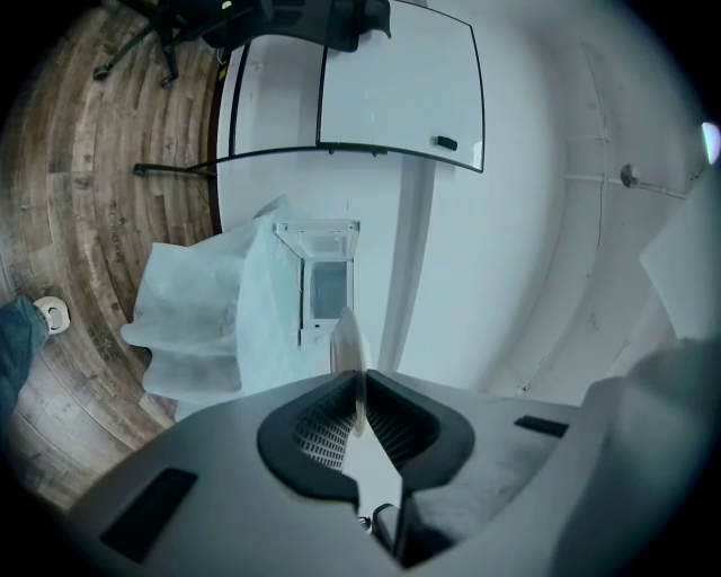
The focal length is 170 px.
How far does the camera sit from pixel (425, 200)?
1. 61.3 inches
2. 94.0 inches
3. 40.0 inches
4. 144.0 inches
3
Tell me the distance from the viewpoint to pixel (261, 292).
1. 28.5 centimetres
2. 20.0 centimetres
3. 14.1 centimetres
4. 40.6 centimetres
4
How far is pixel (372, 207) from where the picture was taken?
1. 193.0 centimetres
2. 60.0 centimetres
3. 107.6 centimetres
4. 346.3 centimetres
3
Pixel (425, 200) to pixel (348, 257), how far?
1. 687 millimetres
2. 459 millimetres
1
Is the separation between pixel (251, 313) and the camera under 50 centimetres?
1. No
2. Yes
2
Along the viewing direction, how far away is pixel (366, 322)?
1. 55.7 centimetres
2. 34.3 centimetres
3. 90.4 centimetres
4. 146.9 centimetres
4
